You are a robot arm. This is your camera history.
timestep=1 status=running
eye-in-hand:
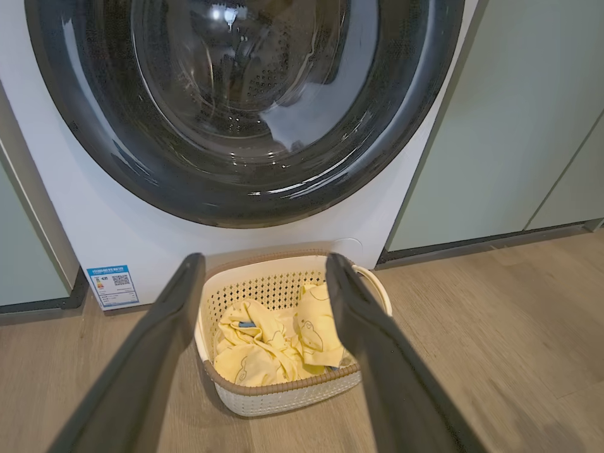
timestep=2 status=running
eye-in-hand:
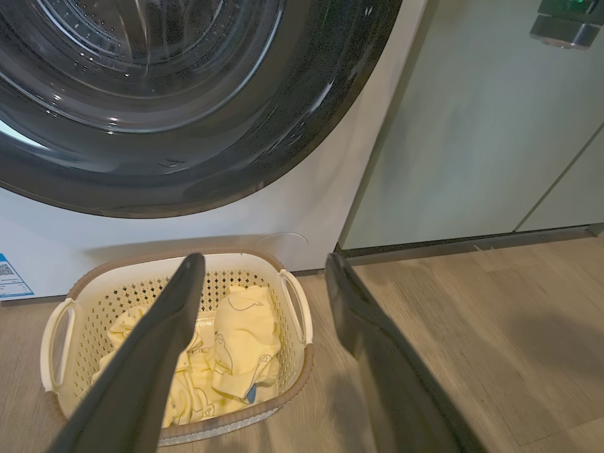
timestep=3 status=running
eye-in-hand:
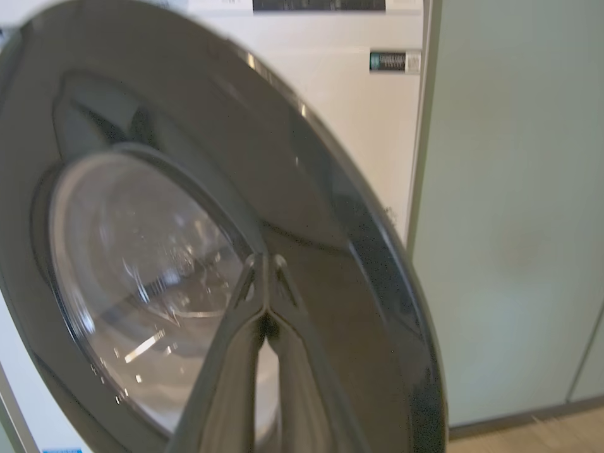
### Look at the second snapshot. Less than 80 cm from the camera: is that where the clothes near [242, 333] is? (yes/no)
Yes.

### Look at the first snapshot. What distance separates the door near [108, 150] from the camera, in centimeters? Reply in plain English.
It's roughly 35.5 cm from the lens.

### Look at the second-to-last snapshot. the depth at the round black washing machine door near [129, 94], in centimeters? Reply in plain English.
I'd say 32.6 cm.

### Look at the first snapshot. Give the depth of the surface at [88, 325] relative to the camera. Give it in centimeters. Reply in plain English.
I'd say 58.7 cm.

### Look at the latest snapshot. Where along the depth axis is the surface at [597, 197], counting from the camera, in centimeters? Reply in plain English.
I'd estimate 50.9 cm.

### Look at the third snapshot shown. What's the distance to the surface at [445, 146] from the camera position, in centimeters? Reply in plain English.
41.8 cm from the camera.

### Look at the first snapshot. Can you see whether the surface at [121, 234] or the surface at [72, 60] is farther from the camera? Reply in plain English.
The surface at [121, 234], I'd say.

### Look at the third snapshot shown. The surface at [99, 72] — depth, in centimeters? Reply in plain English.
The depth is 12.1 cm.

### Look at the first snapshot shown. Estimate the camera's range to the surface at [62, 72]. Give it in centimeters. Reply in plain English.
It's roughly 28.9 cm from the lens.

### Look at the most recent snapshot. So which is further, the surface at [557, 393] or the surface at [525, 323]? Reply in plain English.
That would be the surface at [557, 393].

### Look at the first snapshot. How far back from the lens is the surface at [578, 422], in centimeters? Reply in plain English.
Roughly 56.8 cm from the viewpoint.

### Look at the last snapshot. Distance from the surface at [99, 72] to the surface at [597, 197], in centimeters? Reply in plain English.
Roughly 67.0 cm in a straight line.

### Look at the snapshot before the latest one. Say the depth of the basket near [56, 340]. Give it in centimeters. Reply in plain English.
That's 33.5 cm.

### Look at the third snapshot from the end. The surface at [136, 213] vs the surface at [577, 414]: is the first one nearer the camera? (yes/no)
Yes.

